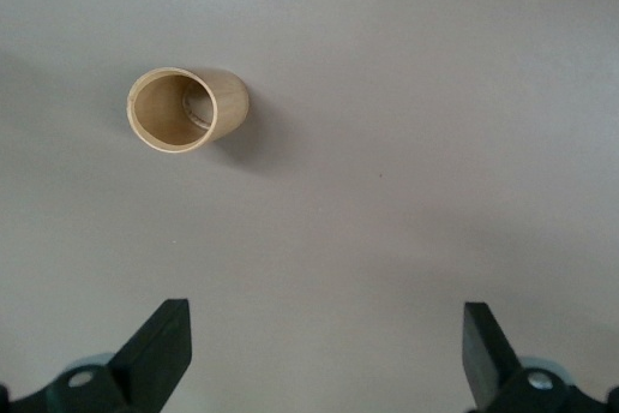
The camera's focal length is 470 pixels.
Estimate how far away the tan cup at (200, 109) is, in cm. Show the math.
Physical span ≈ 13.2 cm
Opposite edges: (127, 109), (247, 109)
Span in pixels = 247 − 127 = 120 px
Depth = focal length × physical span / span in pixels = 470 × 13.2 / 120 = 51.7 cm
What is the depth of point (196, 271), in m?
0.591
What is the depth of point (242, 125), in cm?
56.1
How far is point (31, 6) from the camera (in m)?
0.536
